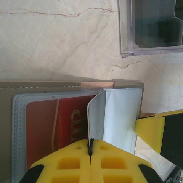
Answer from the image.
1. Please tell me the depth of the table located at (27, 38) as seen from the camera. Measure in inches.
The table located at (27, 38) sits about 3.1 inches away.
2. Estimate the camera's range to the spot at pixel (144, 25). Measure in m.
Looks like 0.137 meters.
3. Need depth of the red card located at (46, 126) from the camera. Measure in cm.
About 9.2 centimeters.
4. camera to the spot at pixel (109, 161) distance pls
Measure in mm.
Maybe 70 millimeters.
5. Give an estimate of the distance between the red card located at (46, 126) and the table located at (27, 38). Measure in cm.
Around 5.2 centimeters, point to point.
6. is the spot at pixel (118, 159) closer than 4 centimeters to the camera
No
